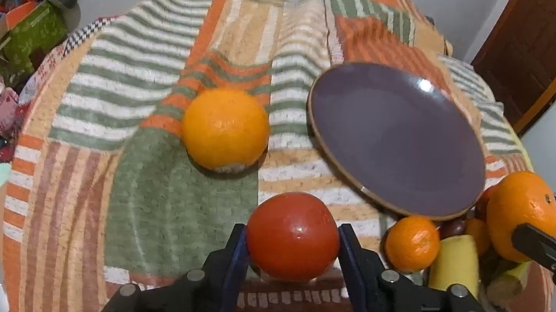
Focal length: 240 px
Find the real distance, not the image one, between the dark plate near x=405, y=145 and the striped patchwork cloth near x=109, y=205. 24.3 cm
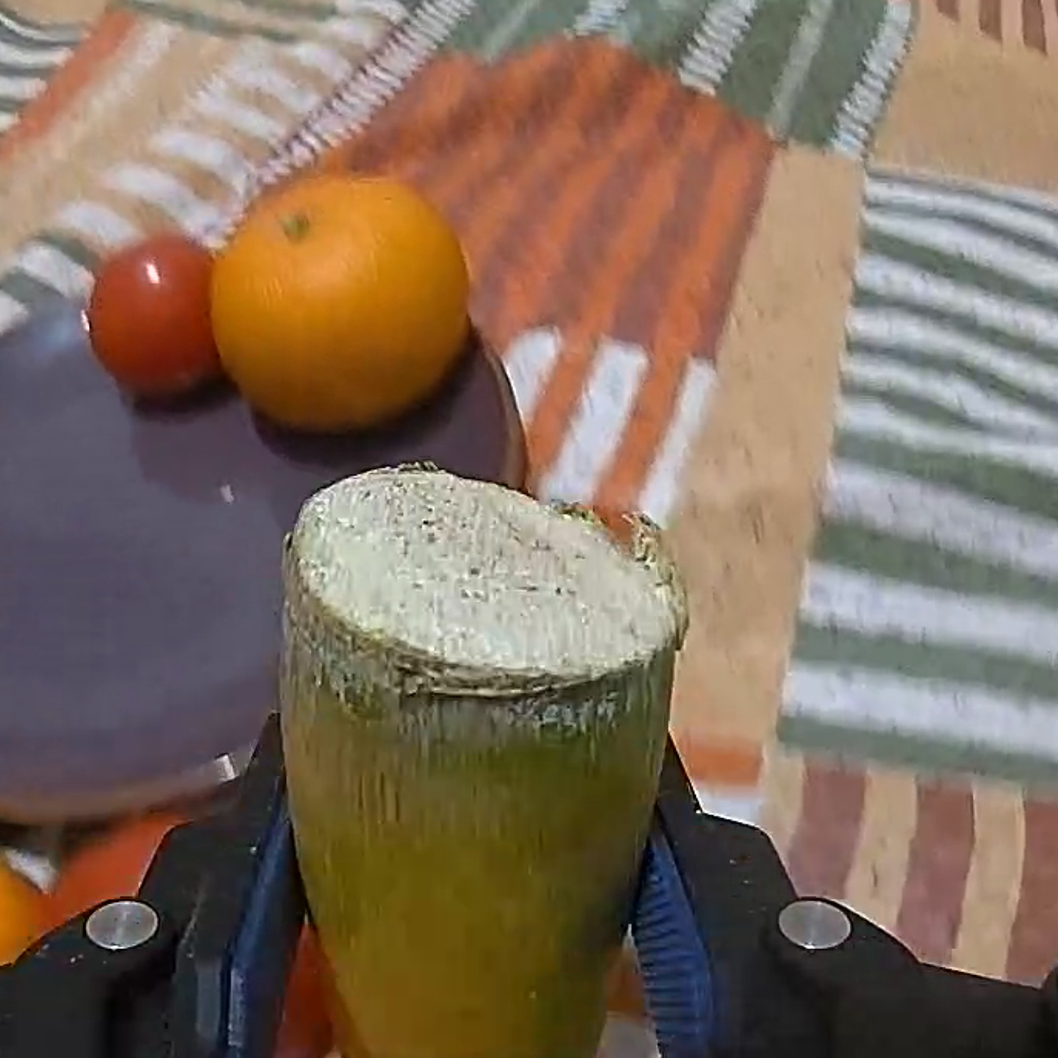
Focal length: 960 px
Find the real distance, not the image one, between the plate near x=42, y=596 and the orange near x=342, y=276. 10.8 cm
